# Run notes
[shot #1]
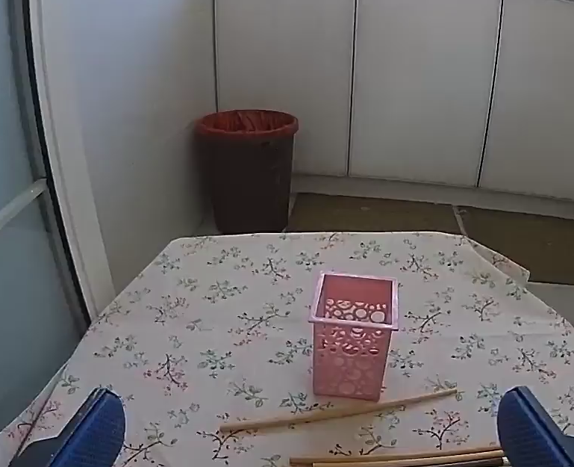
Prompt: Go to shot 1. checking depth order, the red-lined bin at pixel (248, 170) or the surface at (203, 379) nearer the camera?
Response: surface at (203, 379)

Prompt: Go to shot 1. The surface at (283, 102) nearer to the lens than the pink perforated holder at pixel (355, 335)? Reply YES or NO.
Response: NO

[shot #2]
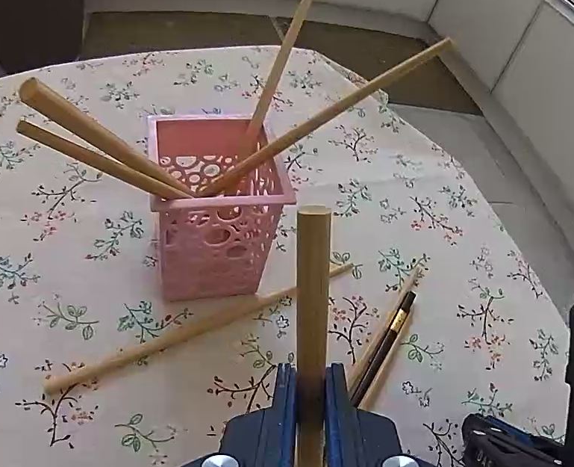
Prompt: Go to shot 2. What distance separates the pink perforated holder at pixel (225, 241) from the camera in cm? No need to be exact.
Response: 27

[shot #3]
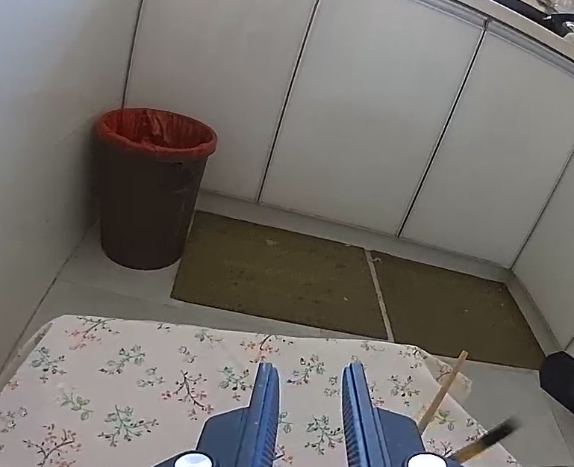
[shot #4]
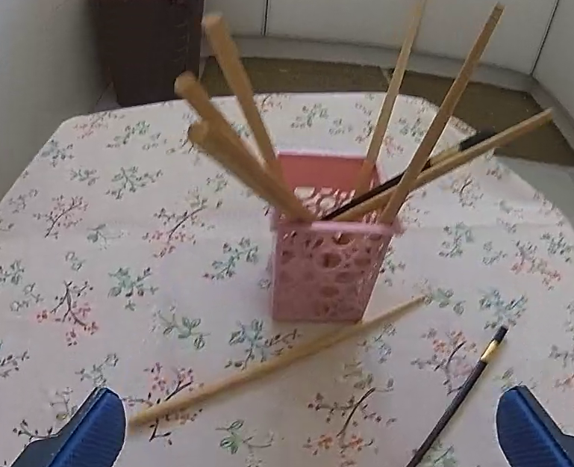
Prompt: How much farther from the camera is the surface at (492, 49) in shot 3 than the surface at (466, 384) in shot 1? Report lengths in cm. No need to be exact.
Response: 56

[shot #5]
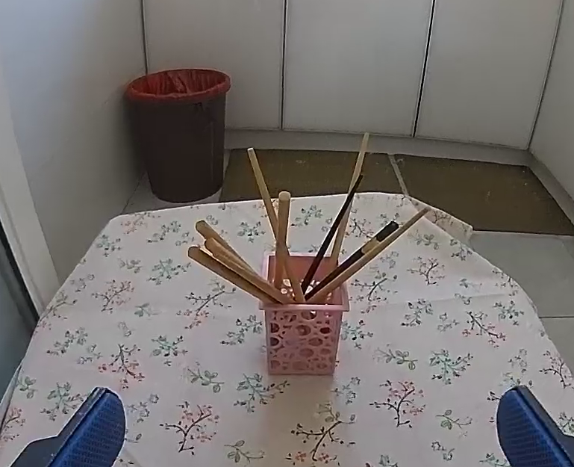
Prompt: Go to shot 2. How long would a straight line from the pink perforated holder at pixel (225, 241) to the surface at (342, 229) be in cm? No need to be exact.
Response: 14

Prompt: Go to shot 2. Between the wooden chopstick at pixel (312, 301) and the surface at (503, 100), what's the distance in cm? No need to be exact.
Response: 110

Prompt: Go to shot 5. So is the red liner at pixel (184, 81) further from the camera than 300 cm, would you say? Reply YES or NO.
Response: NO

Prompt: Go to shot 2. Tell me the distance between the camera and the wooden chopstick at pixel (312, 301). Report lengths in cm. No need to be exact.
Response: 10

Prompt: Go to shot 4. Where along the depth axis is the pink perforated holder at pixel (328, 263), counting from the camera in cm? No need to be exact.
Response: 29

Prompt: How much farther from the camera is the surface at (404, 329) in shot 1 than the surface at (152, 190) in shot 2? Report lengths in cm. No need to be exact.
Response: 31

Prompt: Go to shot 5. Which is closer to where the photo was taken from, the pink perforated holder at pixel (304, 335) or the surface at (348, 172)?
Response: pink perforated holder at pixel (304, 335)

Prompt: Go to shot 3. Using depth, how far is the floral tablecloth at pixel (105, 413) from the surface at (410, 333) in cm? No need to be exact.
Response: 82

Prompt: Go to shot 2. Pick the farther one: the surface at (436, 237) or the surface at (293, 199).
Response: surface at (436, 237)

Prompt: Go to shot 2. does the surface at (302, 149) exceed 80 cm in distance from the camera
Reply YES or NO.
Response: NO

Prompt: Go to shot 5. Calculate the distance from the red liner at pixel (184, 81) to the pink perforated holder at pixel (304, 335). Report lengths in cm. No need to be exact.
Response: 99

